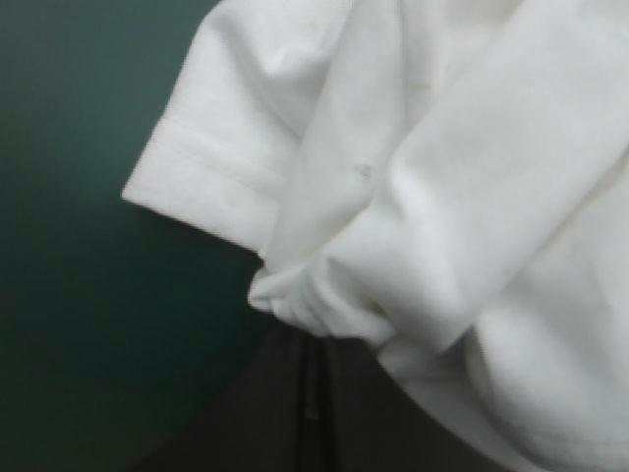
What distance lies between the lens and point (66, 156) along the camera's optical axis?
0.115 m

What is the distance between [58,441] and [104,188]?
0.060 metres

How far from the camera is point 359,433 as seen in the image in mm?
67

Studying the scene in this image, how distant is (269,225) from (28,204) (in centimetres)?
5.6

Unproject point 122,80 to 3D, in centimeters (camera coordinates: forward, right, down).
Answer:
(11.8, -4.5, -3.2)

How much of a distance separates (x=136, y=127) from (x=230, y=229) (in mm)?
34

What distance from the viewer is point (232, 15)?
112mm

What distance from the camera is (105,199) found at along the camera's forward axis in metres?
0.117

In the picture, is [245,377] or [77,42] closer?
[245,377]

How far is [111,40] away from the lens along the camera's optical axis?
0.386 feet

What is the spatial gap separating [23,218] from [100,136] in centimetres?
2.6

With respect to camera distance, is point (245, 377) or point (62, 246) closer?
point (245, 377)

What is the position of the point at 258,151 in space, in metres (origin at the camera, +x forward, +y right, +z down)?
(0.118, -0.013, -0.015)

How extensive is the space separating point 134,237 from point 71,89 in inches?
1.48

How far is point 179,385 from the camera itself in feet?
0.396

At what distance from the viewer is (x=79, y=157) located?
0.116m

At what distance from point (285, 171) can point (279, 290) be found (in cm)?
2.9

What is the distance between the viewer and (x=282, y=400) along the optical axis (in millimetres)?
76

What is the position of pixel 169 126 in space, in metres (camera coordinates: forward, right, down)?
(0.112, -0.032, -0.020)

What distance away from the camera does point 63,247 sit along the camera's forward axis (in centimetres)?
11.6

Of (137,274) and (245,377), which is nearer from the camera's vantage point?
(245,377)
